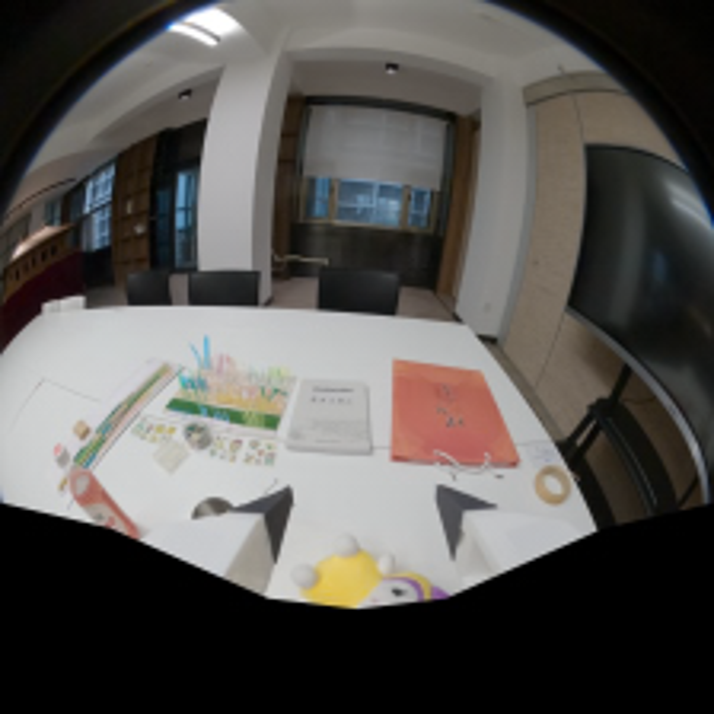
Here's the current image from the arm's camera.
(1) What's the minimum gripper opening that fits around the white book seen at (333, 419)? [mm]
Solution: 163 mm
